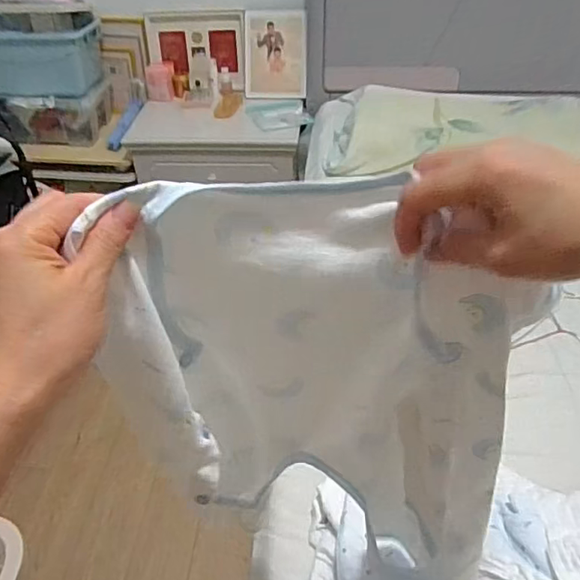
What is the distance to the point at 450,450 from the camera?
39.4cm

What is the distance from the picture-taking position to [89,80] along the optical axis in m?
1.634

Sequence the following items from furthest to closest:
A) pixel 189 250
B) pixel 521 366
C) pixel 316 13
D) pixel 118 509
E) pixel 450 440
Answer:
1. pixel 316 13
2. pixel 118 509
3. pixel 521 366
4. pixel 450 440
5. pixel 189 250

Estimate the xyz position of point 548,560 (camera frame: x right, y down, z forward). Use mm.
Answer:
(252, 265, 519)

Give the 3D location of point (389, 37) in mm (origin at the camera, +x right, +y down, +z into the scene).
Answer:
(281, -716, 1589)

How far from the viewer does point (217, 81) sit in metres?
1.741

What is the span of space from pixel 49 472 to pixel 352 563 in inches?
37.81

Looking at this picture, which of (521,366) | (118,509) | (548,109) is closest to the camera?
(521,366)

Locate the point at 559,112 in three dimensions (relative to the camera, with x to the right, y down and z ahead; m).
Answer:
(0.675, -0.442, 1.400)

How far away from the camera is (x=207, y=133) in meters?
1.741

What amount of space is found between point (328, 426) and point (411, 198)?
0.680ft

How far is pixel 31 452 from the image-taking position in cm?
129.8

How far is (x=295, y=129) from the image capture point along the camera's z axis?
1552mm

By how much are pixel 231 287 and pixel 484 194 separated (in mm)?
158

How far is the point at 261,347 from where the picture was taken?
372mm

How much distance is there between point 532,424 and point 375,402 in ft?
1.748

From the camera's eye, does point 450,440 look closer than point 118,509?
Yes

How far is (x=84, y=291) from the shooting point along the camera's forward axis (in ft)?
0.883

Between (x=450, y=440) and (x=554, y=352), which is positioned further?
(x=554, y=352)

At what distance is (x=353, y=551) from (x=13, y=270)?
19.14 inches

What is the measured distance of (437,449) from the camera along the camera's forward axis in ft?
1.314

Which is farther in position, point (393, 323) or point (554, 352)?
point (554, 352)

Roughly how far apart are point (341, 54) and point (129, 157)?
0.694 metres
